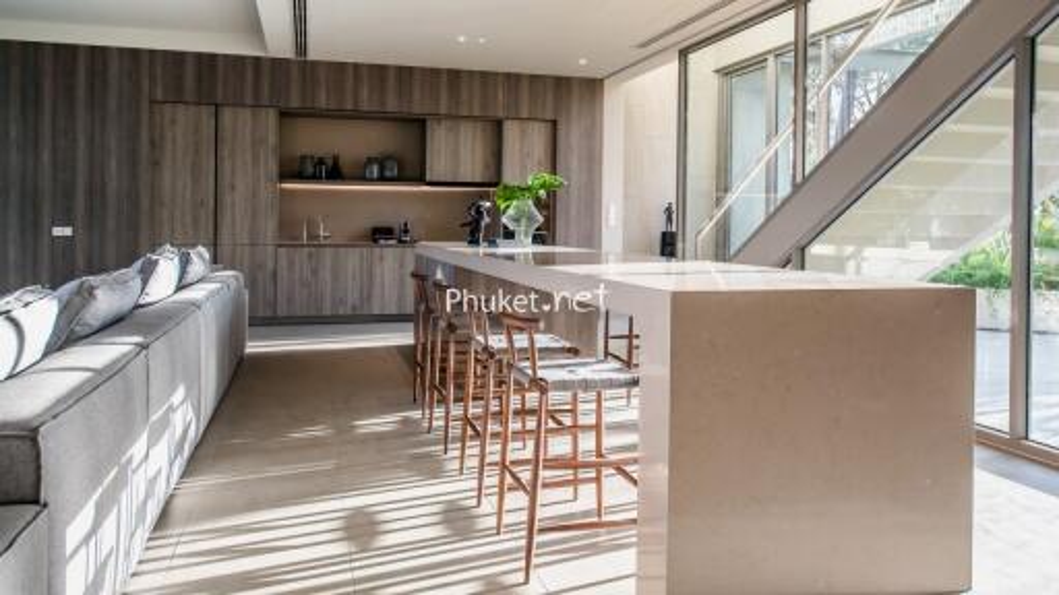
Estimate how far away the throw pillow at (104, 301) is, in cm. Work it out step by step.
Edge pixels: (69, 324), (142, 286)
Real size ≈ 26.4 cm
Size in the image = sqrt((142 - 69)^2 + (324 - 286)^2) = 82 px
Focal length ≈ 860 px
Depth = focal length * real size / size in the image = 860 * 26.4 / 82 = 276.9 cm
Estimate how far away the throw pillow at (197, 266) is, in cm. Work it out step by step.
Edge pixels: (195, 245), (194, 283)
Real size ≈ 21.0 cm
Size in the image = sqrt((195 - 194)^2 + (283 - 245)^2) = 38 px
Depth = focal length * real size / size in the image = 860 * 21.0 / 38 = 475.3 cm
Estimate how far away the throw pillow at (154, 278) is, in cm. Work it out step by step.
Edge pixels: (159, 246), (159, 301)
Real size ≈ 23.9 cm
Size in the image = 301 - 246 = 55 px
Depth = focal length * real size / size in the image = 860 * 23.9 / 55 = 373.7 cm
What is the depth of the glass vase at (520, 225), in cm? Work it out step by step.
Edge pixels: (507, 208), (531, 243)
Real size ≈ 24.3 cm
Size in the image = sqrt((531 - 507)^2 + (243 - 208)^2) = 42 px
Depth = focal length * real size / size in the image = 860 * 24.3 / 42 = 497.6 cm
